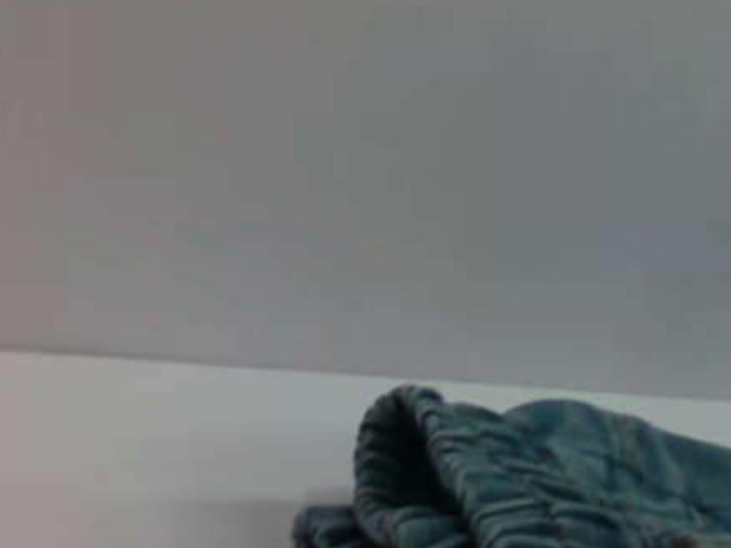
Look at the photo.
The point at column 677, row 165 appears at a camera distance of 41 centimetres.
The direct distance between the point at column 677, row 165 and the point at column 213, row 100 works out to 19 centimetres.
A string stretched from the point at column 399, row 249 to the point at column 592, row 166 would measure 8 centimetres.
